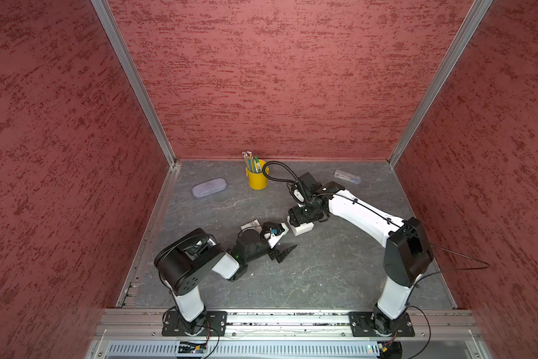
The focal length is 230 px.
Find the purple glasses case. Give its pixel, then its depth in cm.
(208, 187), 107.4 cm
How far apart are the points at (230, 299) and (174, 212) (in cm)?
46.3
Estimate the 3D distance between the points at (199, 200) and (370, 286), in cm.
79.2
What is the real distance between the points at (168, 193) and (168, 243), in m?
0.29
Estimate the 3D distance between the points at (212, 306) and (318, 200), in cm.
52.7
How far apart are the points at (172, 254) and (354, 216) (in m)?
0.43
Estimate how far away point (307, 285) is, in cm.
84.0
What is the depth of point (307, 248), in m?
0.93
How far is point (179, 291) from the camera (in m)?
0.46
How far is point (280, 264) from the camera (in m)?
0.89
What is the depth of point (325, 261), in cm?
89.7
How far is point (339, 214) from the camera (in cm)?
61.4
